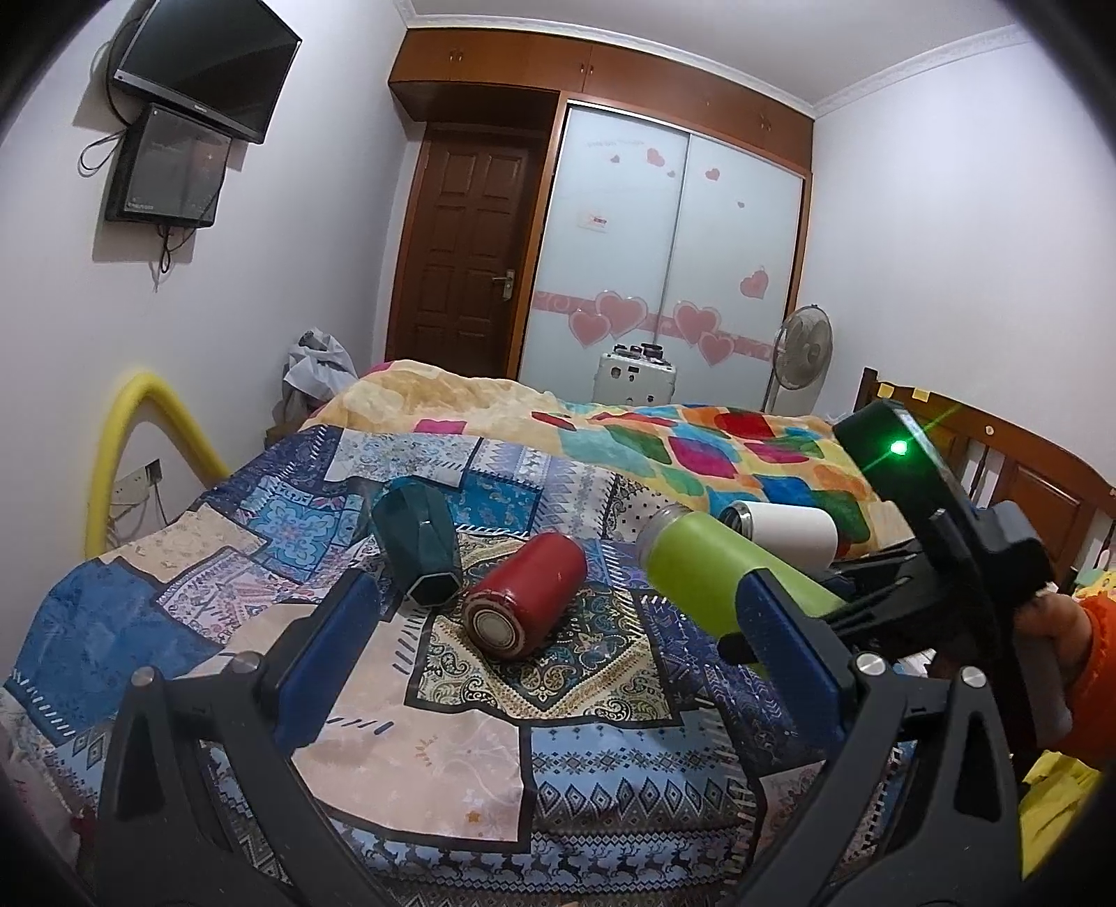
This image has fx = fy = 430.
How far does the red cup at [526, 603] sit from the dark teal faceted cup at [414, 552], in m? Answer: 0.101 m.
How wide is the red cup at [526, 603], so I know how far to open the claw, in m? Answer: 0.062 m.
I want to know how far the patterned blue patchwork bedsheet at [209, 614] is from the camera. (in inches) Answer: 12.1 in.
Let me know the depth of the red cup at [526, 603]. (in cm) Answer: 27.2 cm.
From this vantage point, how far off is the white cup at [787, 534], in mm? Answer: 407 mm.
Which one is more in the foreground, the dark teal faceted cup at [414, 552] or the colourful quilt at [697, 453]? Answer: The dark teal faceted cup.
